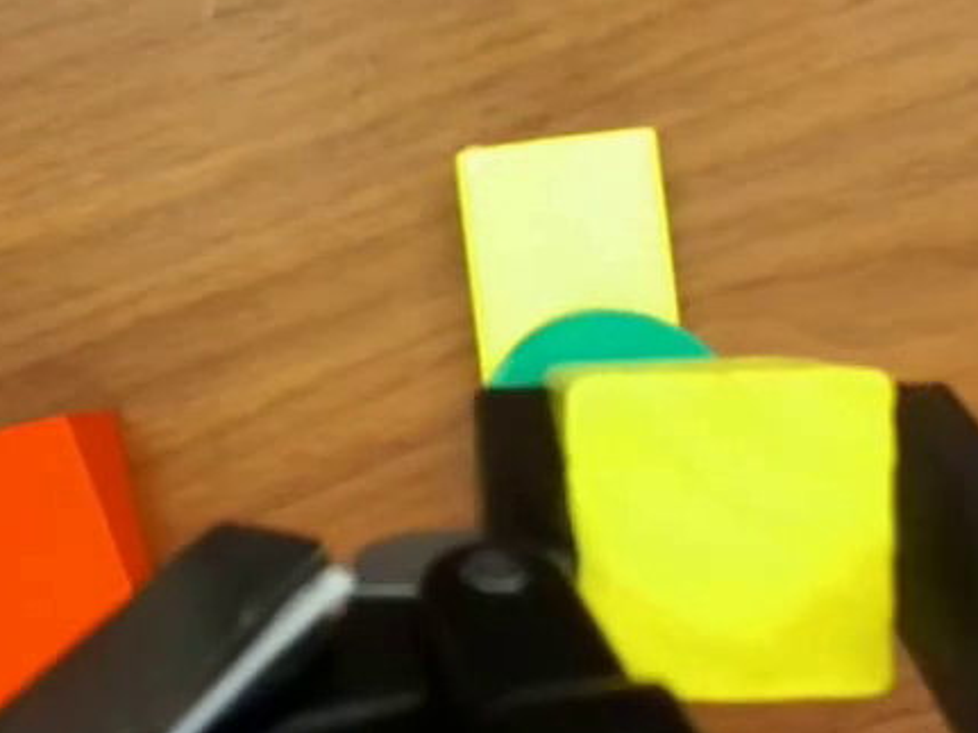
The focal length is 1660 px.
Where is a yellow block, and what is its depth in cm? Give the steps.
Location: (734, 459)
Edges: (727, 361), (727, 700)
Span in the image = 700 - 361 = 339 px
Actual span ≈ 3.2 cm
Distance = focal length * actual span / span in the image = 1660 * 3.2 / 339 = 15.7 cm
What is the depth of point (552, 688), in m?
0.106
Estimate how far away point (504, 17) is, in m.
0.257
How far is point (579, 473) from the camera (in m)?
0.157
